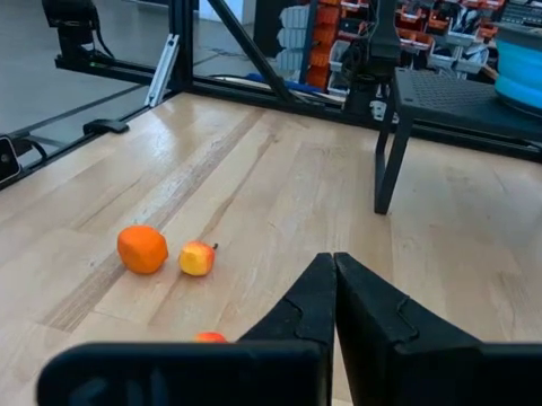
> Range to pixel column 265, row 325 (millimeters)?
63 mm
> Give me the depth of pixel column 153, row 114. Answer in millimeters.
649 mm
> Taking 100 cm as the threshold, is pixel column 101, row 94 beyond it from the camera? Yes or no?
yes
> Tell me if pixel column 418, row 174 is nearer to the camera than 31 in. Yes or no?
yes
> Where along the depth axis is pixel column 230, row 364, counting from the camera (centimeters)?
3.5 cm
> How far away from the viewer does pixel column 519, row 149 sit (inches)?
26.0 in
